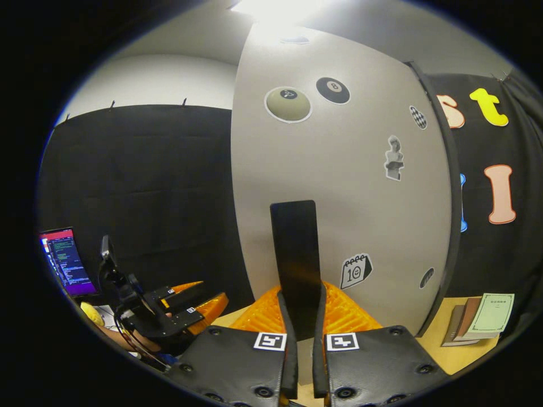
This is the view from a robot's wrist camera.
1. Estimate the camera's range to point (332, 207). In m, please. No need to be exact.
~0.16 m
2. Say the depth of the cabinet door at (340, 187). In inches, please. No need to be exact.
~6 in
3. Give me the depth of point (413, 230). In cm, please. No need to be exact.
~18 cm
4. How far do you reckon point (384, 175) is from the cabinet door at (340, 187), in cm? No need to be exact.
~6 cm
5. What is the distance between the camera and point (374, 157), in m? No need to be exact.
~0.17 m
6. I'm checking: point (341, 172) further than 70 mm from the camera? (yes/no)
yes
